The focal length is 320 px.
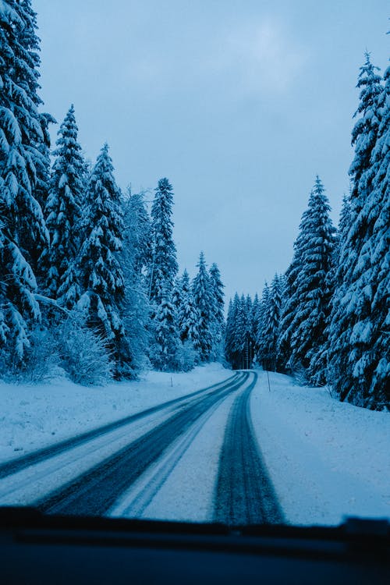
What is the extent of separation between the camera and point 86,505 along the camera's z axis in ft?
11.7

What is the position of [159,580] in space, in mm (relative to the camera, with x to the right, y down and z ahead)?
(-131, 1065, 1200)

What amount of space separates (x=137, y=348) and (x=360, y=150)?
56.4ft

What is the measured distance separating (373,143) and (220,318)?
52.0 metres

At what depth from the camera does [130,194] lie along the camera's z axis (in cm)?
2414

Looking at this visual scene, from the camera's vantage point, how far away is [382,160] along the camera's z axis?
12.7m

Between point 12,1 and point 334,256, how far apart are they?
21910mm

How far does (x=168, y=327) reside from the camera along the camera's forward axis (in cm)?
3547

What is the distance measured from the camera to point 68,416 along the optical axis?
32.9ft

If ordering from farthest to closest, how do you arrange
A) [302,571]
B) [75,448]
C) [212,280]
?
[212,280] > [75,448] > [302,571]

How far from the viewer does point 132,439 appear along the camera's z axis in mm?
7086

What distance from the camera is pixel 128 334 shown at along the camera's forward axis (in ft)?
72.7

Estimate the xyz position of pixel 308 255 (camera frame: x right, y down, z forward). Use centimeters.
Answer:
(855, -279, 2448)

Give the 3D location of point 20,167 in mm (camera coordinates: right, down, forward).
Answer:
(-6489, -4660, 12094)

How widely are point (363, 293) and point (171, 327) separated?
2518cm

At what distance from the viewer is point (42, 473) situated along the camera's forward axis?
4.68m

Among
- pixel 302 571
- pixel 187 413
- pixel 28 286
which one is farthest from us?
pixel 28 286

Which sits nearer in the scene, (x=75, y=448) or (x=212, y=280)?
(x=75, y=448)

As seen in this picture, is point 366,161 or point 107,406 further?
point 366,161

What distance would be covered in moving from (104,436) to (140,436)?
0.81 m

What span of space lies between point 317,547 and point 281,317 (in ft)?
91.6

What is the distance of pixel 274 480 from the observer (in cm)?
467

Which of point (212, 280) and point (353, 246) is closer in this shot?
point (353, 246)
